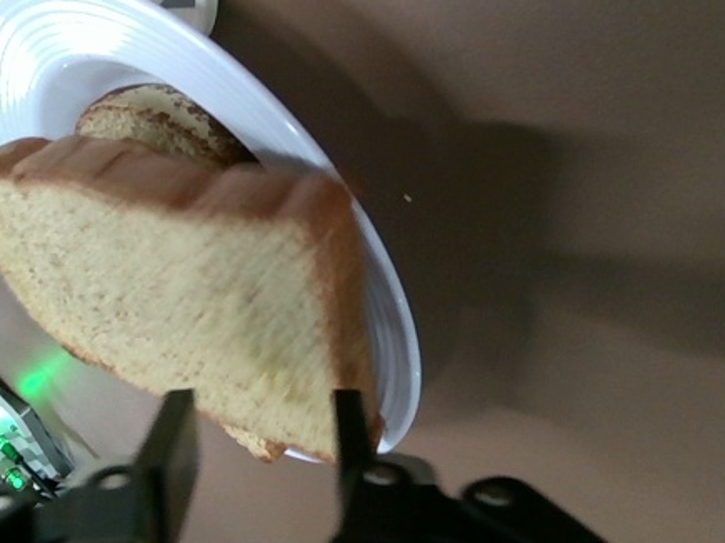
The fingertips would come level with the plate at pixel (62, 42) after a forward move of 65 mm.
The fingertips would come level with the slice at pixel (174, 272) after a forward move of 18 mm.
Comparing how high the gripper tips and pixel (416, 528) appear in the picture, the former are higher.
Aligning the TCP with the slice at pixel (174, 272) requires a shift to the left.
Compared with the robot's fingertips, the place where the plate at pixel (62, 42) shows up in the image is higher.
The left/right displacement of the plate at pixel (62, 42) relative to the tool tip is 70 mm left.
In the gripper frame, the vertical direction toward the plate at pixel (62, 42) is up.
